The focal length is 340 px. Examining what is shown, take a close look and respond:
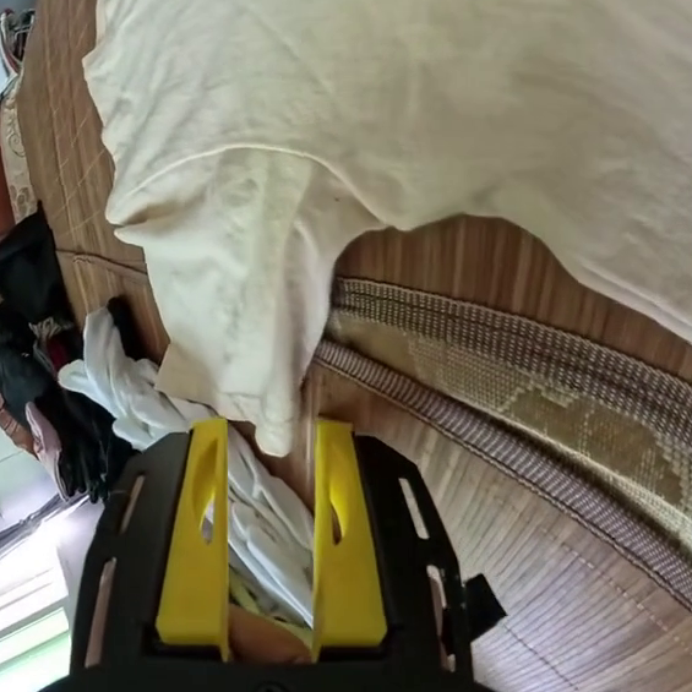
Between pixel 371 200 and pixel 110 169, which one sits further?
pixel 110 169

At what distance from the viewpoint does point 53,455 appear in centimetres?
77.3

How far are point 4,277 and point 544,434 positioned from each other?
156.5cm

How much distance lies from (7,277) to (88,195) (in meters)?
0.985

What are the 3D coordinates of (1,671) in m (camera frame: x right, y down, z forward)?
(-1.826, 1.684, 0.614)

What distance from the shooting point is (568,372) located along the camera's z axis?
0.098 m

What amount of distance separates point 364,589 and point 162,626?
0.043 m

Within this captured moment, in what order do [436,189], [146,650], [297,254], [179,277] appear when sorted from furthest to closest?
1. [179,277]
2. [297,254]
3. [436,189]
4. [146,650]

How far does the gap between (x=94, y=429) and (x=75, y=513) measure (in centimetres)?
157.8

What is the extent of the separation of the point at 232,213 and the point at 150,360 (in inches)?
11.65

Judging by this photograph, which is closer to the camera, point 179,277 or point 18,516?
point 179,277

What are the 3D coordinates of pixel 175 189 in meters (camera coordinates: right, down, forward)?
(-0.107, -0.112, 0.208)

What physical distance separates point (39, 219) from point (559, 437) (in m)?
1.512

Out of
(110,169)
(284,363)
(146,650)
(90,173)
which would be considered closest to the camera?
(146,650)

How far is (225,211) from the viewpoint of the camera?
17.5 cm

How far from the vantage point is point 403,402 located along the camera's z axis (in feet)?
0.482

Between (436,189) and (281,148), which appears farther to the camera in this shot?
(281,148)

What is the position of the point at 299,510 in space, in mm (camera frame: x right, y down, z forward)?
(-31, 118, 231)

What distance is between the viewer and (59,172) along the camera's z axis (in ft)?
1.783

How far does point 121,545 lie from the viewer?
58mm

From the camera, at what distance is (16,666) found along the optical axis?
2.266 feet

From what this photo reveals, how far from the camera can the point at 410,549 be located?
7.3 cm

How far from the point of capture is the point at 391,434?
15.8 centimetres
